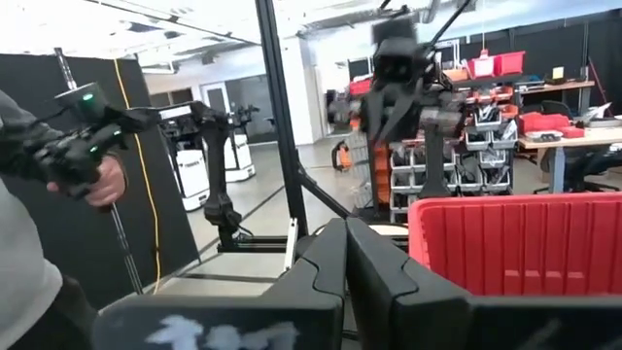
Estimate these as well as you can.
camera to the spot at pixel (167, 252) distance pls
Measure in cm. 259.9
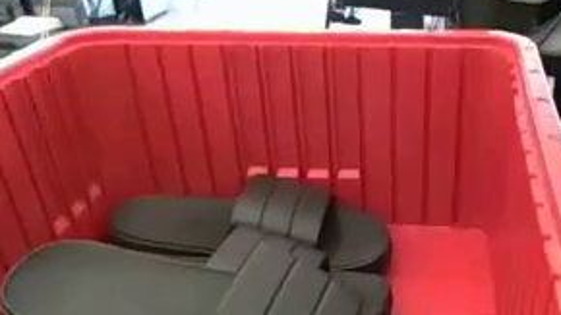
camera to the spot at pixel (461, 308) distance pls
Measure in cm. 52.6
